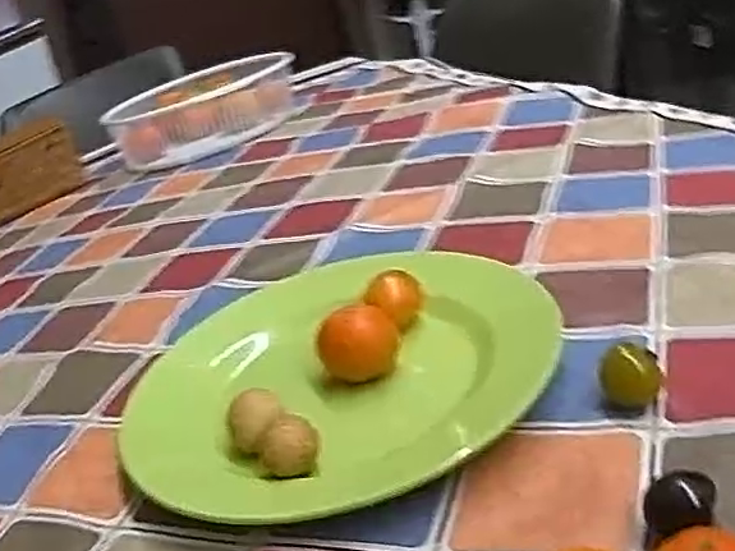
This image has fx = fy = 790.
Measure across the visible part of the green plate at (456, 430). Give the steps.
Physical span ~ 21.5 cm
Opposite edges: (118, 451), (561, 324)
Apparent span = sqrt((561 - 118)**2 + (451 - 324)**2) = 461 px
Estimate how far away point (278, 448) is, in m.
0.31
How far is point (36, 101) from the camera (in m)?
1.20
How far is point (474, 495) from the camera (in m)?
0.30
